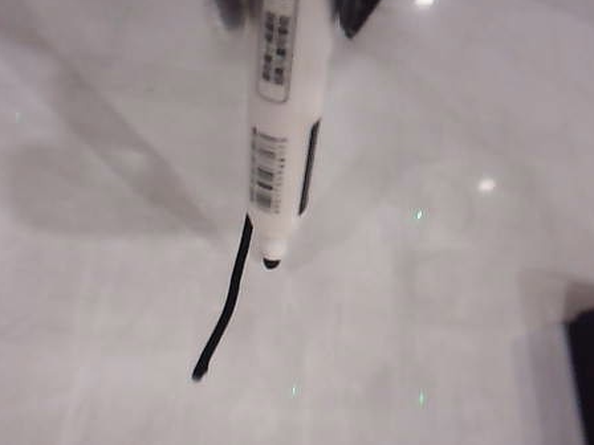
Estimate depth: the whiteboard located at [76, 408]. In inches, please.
5.6 inches

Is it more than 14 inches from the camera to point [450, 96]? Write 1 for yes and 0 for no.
0

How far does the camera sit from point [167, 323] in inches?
6.3 inches

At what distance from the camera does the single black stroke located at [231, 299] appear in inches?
6.7 inches

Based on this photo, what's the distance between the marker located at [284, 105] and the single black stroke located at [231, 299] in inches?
3.0 inches

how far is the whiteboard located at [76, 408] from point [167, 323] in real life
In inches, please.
1.3 inches

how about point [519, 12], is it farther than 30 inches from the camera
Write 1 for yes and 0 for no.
0

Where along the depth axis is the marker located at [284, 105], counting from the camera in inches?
4.3 inches

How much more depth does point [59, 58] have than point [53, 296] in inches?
1.1 inches

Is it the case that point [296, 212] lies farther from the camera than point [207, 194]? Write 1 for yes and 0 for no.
0

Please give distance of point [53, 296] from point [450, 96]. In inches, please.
6.5 inches

